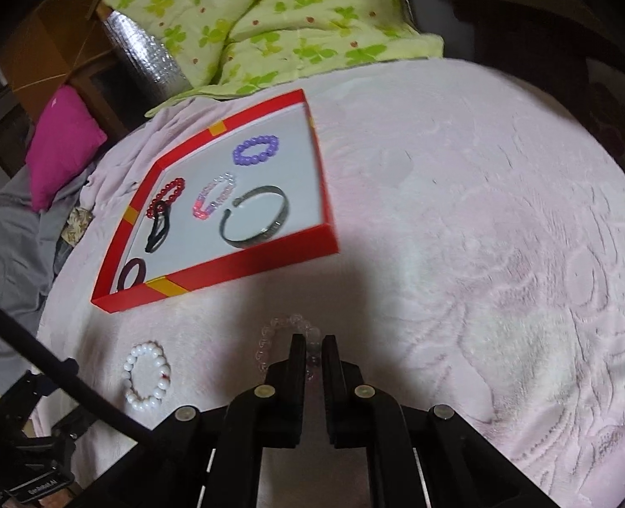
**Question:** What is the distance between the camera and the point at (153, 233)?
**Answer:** It's roughly 25.6 cm from the lens.

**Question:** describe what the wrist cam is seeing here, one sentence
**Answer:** A black two-jaw gripper is over a pale, textured blanket with a red-rimmed box of bracelets on it, two more beaded bracelets lying outside the box, and pillows in the background.

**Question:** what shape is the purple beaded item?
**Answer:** a round ring

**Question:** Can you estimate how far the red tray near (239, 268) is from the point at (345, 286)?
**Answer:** Roughly 7.3 cm in a straight line.

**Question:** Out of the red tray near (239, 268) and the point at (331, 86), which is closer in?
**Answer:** The red tray near (239, 268) is nearer.

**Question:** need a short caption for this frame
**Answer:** Gripper sorting bracelets on a bed

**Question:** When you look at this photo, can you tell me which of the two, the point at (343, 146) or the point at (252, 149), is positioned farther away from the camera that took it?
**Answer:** I'd go with the point at (252, 149).

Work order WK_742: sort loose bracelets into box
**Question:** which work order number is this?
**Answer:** WK_742

